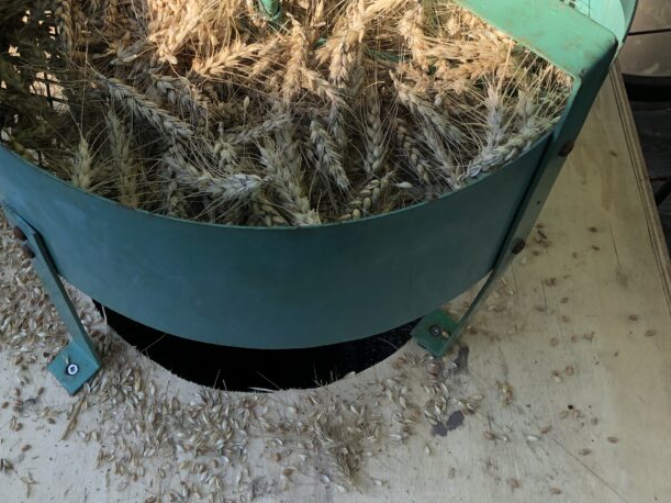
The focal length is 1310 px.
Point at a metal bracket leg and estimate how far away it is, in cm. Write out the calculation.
Position in the image: (78, 344)
Endpoints: (4, 202), (86, 382)
Span in pixels = sqrt((86 - 4)**2 + (382 - 202)**2) = 198 px
Actual span ~ 13.0 cm
Depth = focal length * actual span / span in pixels = 1310 * 13.0 / 198 = 86.0 cm
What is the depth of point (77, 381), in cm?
87.7
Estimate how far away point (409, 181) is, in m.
0.744
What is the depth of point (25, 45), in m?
0.817
